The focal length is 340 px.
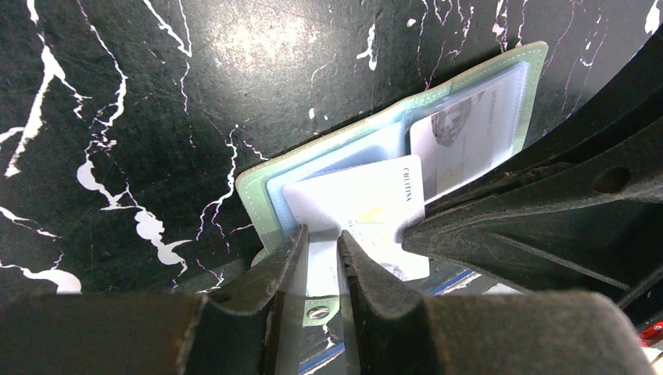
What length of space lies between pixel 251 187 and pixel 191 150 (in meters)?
0.027

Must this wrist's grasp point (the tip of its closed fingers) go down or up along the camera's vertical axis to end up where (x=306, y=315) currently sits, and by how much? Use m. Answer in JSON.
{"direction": "down", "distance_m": 0.057}

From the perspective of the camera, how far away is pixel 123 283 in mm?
125

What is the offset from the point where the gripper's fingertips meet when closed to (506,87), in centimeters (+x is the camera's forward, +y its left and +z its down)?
(1.3, -9.0, -6.8)

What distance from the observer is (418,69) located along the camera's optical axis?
0.139 m

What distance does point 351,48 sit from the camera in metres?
0.119

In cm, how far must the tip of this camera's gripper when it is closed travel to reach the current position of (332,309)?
8.1

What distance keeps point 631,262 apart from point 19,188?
0.190 metres

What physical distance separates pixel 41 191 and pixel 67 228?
0.049 feet

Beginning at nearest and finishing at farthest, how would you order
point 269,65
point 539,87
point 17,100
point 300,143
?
point 17,100 → point 269,65 → point 300,143 → point 539,87

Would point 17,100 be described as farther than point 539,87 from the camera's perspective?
No

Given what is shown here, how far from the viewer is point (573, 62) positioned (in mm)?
192

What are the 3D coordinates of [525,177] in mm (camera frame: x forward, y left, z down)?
(124, -74, -5)

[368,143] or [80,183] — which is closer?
[80,183]

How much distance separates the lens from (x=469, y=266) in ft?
0.482

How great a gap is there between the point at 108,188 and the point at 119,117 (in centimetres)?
2.4

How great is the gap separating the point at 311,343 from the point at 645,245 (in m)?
0.185

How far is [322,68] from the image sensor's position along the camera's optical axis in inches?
4.65

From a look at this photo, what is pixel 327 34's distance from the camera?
0.112 metres

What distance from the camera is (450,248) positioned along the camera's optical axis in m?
0.144

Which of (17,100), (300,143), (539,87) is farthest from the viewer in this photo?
(539,87)

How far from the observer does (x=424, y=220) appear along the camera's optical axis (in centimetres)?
14.7

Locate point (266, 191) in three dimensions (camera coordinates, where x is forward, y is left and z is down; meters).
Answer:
(0.132, 0.023, 0.000)

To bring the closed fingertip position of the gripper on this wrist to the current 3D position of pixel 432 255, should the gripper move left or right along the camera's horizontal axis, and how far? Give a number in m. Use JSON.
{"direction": "right", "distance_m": 0.050}

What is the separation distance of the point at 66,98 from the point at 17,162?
0.022m

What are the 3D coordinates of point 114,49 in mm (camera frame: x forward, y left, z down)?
(86, 54, -36)

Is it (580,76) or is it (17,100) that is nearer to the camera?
(17,100)
